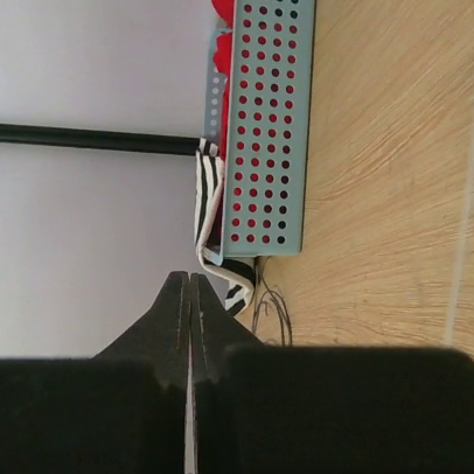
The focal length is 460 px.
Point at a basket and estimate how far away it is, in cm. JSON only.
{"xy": [273, 30], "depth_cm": 44.2}
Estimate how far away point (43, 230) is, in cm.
86.8
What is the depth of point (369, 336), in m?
0.311
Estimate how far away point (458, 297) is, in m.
0.224
